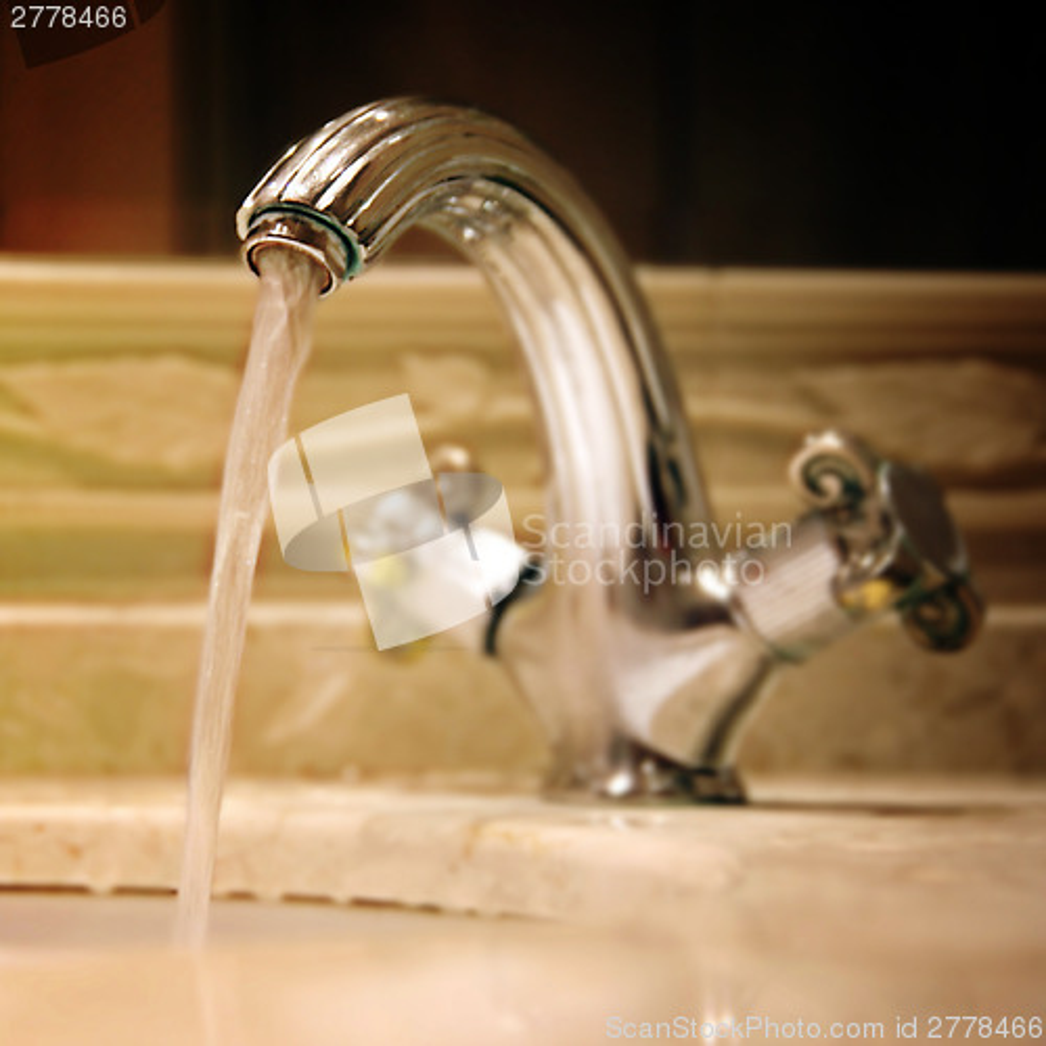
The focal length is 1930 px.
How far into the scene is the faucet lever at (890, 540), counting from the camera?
approximately 46.1 centimetres
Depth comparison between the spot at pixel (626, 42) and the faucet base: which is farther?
the spot at pixel (626, 42)
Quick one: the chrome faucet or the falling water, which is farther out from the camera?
the chrome faucet
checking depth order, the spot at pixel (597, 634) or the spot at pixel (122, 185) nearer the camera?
the spot at pixel (597, 634)
